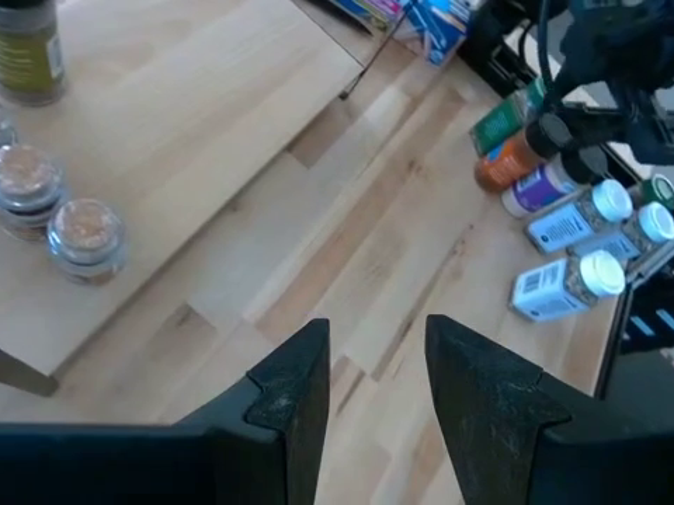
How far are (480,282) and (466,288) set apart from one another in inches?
0.87

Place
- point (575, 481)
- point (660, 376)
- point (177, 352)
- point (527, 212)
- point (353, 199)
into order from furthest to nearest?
1. point (660, 376)
2. point (527, 212)
3. point (353, 199)
4. point (177, 352)
5. point (575, 481)

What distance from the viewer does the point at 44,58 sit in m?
0.287

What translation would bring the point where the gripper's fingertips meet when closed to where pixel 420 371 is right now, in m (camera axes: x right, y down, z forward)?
(0.070, 0.092, 0.321)

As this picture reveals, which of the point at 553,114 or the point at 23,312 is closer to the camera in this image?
the point at 23,312

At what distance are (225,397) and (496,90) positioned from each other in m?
0.675

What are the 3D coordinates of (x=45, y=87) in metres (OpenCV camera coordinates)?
(-0.200, -0.113, 0.308)

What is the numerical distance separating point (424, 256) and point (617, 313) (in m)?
0.299

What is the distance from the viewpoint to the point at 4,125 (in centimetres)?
25.4

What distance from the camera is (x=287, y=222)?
1.395ft

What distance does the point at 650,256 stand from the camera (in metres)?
0.637

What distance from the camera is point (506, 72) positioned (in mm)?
635

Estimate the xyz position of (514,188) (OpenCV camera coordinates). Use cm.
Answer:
(21.3, -7.7, 54.6)

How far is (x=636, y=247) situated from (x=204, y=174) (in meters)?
0.481

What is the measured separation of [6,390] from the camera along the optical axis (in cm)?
29.2

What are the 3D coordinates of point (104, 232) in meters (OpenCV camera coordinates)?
(-0.131, -0.011, 0.253)

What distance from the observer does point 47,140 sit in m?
0.313

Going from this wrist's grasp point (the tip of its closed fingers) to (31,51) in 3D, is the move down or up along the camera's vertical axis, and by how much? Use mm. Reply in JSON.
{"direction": "up", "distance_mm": 144}

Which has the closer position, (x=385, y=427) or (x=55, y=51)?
(x=55, y=51)

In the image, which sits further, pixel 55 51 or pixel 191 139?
pixel 191 139

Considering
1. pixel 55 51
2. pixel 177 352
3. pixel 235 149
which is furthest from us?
pixel 235 149

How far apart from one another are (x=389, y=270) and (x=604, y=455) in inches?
16.23

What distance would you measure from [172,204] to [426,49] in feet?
1.344

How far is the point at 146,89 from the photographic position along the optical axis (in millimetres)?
360

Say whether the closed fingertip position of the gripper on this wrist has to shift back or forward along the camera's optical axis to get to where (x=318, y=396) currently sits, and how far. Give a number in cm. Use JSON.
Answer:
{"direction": "back", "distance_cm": 2.8}

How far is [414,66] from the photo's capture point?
0.586 m

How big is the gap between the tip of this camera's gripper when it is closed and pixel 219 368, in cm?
27.4
